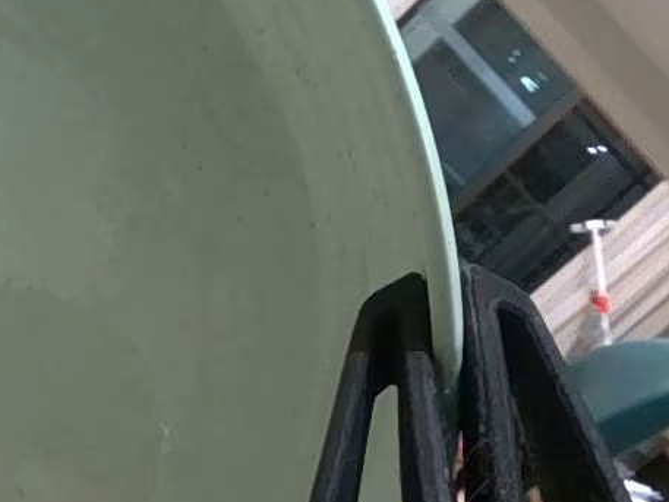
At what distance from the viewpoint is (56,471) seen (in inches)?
8.14

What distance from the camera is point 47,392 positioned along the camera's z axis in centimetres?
20.2

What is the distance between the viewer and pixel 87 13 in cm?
17.0

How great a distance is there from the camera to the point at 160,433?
193 mm

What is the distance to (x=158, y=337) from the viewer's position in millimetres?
186

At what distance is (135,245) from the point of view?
0.18 m

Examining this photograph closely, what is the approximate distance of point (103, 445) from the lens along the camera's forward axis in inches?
7.86

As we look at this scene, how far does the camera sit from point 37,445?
0.679 ft

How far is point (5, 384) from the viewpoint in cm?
20.6
